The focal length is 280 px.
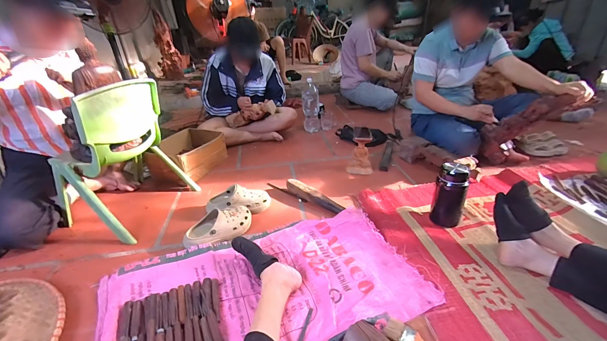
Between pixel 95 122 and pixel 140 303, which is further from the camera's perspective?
pixel 95 122

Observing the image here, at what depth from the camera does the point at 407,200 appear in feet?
3.598

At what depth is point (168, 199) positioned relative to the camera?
3.877ft

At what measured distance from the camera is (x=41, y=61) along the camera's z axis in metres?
0.960

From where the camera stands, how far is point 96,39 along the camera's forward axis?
1781 mm

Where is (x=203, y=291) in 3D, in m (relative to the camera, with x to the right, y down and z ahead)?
(-0.266, 0.323, 0.738)

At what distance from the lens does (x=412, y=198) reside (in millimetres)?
1108

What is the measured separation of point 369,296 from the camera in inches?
27.96

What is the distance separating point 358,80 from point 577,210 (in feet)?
4.859

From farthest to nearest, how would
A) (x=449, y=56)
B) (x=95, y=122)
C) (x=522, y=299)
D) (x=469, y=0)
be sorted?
1. (x=449, y=56)
2. (x=469, y=0)
3. (x=95, y=122)
4. (x=522, y=299)

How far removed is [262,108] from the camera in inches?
62.02

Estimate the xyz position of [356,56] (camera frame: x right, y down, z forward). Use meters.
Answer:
(0.390, -0.834, 2.031)

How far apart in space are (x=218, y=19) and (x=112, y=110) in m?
1.352

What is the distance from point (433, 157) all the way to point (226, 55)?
122.6 cm

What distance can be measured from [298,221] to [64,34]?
1.040 meters

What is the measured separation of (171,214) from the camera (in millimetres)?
1077

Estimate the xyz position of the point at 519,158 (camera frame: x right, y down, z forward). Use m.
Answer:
(1.000, -0.058, 1.280)

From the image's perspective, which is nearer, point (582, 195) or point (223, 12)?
point (582, 195)

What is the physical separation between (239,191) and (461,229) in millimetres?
787

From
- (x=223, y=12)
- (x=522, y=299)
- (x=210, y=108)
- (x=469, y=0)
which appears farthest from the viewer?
(x=223, y=12)

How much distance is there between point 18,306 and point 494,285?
4.132ft

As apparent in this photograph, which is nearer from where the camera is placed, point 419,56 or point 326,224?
point 326,224

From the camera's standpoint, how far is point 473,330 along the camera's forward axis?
2.116ft
